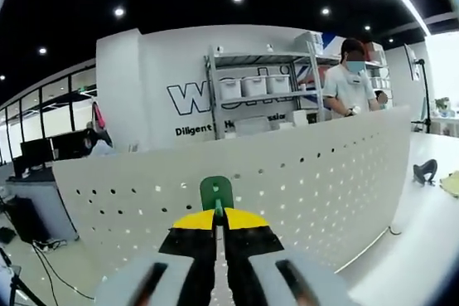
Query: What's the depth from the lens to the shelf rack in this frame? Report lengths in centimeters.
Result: 209.9 cm
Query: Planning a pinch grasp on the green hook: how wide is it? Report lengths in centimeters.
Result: 2.3 cm
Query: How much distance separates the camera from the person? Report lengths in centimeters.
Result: 122.5 cm
